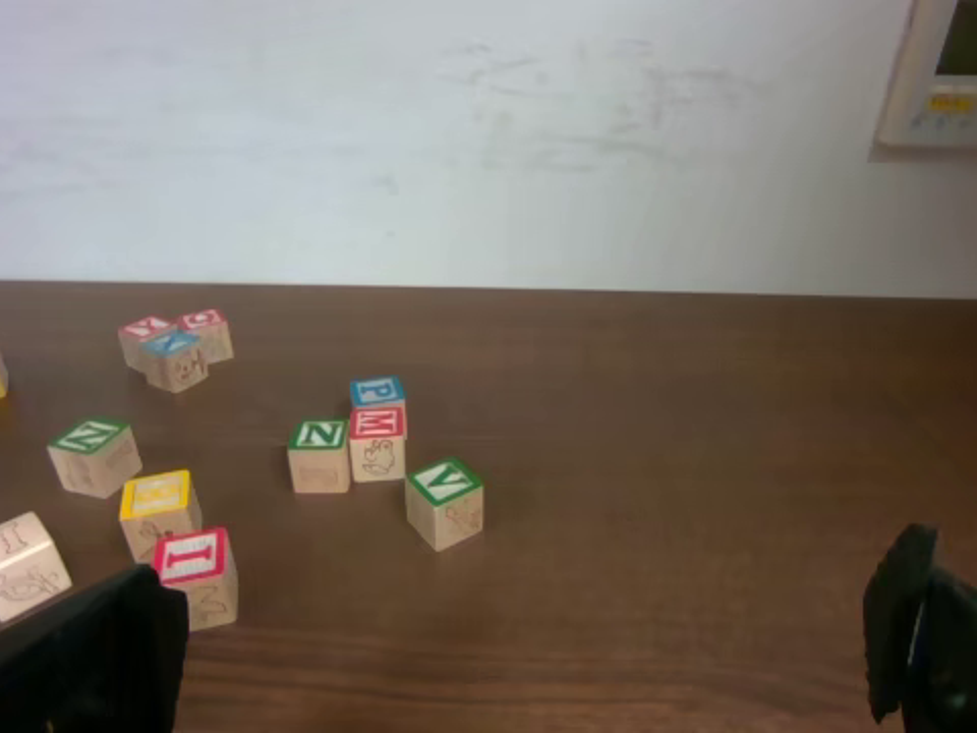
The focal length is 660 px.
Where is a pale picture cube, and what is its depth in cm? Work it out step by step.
Position in the image: (92, 450)
Edges: (81, 422), (111, 494)
Apparent size = √((111 − 81)² + (494 − 422)²) = 78 px
Actual size ≈ 4.3 cm
Depth = focal length × actual size / apparent size = 660 × 4.3 / 78 = 36.4 cm
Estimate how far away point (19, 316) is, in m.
0.562
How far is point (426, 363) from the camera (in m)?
0.505
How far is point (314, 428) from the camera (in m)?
0.371
